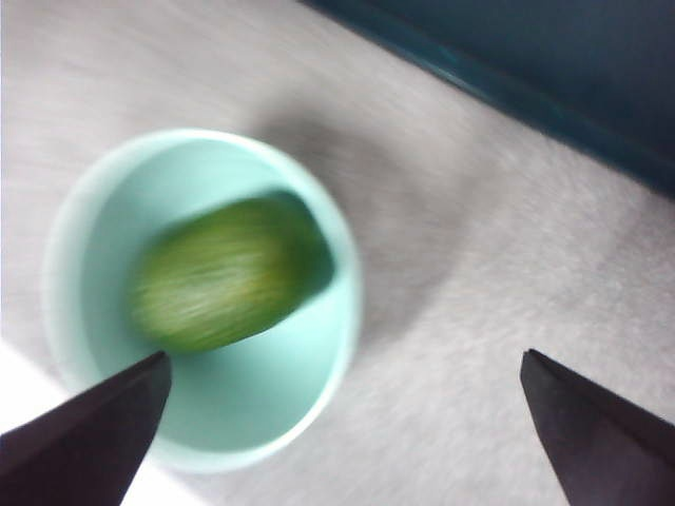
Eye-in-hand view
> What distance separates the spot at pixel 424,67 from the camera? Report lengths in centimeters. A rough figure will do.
20 cm
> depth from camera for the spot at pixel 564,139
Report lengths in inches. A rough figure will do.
7 in
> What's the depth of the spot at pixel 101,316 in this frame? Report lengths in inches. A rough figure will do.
8 in
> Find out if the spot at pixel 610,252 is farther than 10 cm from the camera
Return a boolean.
True
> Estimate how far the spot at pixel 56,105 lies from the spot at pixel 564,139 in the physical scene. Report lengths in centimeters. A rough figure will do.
26 cm
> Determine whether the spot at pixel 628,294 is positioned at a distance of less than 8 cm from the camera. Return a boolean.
False
